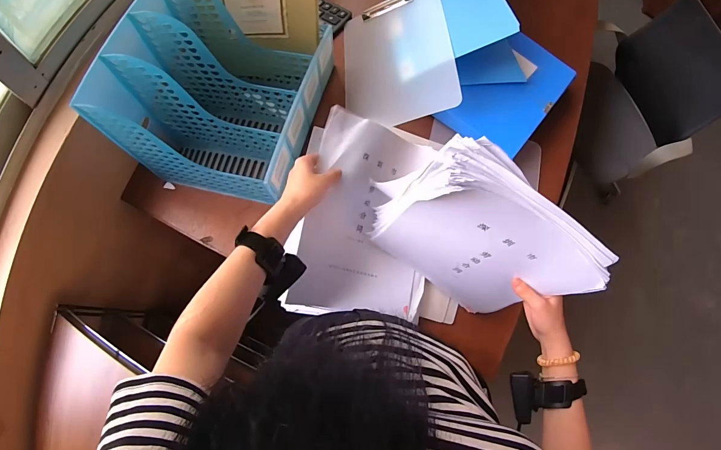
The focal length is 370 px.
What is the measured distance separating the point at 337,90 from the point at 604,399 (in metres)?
1.630

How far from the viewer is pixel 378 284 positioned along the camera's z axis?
1.936 feet

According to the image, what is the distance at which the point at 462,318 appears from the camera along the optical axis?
597 mm

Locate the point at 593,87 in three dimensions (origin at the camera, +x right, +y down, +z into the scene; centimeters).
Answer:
(89.0, -56.7, 117.8)

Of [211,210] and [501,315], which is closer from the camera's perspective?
[501,315]

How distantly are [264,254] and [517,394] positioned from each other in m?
0.365

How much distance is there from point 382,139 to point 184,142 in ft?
1.270

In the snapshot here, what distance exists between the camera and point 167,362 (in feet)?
0.941

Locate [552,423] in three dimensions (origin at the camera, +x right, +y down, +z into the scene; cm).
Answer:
(23.8, 24.5, 37.0)

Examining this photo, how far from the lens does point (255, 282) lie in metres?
0.404

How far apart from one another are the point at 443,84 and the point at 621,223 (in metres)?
1.411

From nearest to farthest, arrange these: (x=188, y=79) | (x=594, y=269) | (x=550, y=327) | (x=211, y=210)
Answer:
(x=594, y=269) < (x=550, y=327) < (x=188, y=79) < (x=211, y=210)

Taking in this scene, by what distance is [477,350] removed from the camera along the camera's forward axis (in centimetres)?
58.7

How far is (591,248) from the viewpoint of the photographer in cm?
31.8

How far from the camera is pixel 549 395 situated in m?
0.394

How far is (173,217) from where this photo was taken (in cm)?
65.0

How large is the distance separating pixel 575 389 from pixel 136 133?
26.57 inches

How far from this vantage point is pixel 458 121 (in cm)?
64.1

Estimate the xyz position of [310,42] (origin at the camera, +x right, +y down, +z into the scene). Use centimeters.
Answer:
(-9.6, -33.7, 62.1)

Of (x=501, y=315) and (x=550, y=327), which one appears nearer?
(x=550, y=327)

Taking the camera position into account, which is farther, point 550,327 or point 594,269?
point 550,327

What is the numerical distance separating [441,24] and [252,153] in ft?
1.389

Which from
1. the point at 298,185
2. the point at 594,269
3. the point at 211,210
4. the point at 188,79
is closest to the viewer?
the point at 594,269
